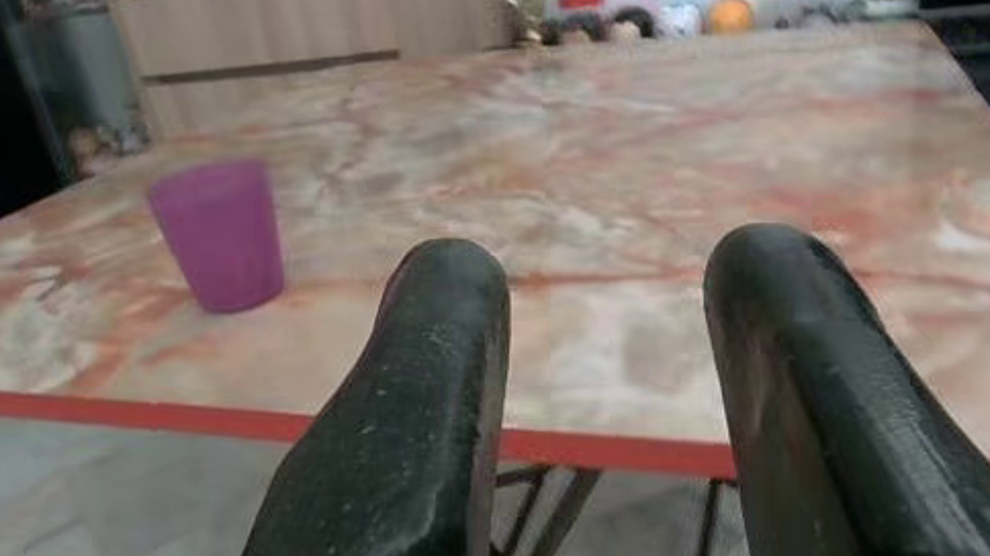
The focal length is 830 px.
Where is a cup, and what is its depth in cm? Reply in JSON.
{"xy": [219, 236], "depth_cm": 48.4}
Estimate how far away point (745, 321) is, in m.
0.093
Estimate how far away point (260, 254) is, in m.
0.503
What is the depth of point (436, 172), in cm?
71.8
